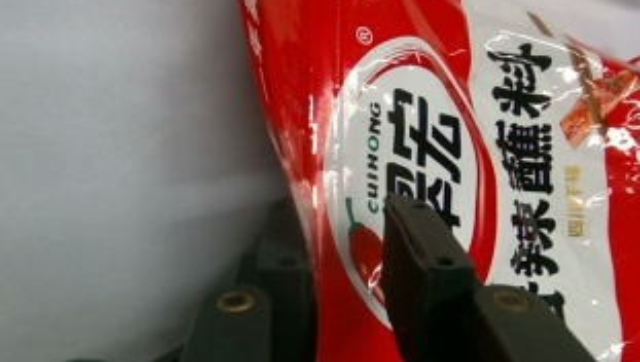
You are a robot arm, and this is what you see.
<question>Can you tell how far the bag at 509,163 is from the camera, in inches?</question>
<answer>6.2</answer>
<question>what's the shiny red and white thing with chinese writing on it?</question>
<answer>a packet of spicy dipping seasoning</answer>
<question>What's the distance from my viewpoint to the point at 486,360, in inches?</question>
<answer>2.6</answer>
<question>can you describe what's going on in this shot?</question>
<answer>a black gripper is reaching in around the edge of a glossy red and white food packet with chinese text and a chili logo. the packet fills the right side, and the left side is just a plain grey-white surface.</answer>
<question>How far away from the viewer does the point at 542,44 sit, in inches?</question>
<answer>6.8</answer>
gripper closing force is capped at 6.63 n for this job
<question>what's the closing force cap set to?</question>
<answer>the closing force is capped at 6.63 n.</answer>
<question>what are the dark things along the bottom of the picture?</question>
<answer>those are the black fingers of the gripper.</answer>
